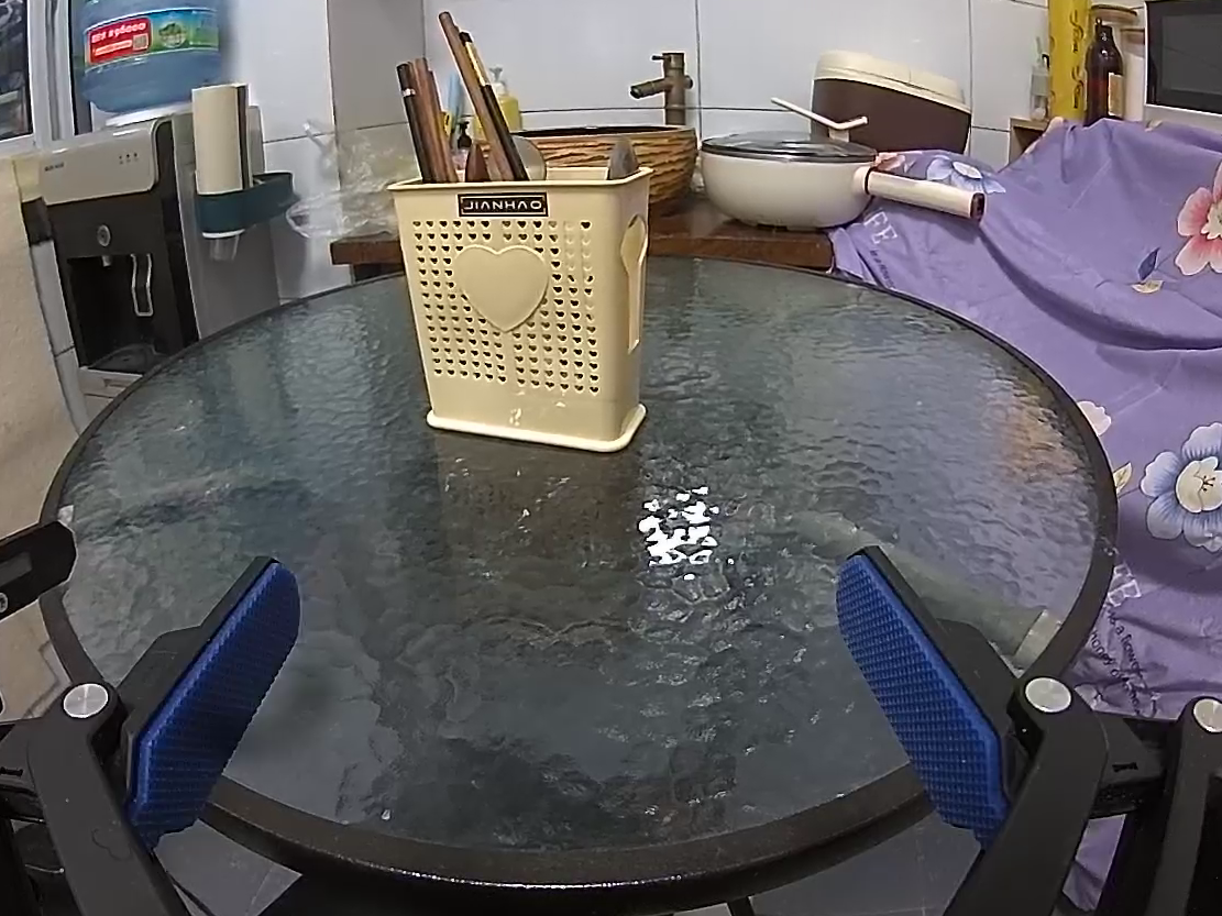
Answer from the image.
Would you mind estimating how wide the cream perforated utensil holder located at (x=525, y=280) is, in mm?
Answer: About 135 mm.
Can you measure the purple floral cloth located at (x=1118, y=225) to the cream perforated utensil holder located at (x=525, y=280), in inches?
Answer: About 34.7 in.
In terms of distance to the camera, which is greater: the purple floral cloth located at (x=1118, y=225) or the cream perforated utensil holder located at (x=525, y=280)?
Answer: The purple floral cloth.
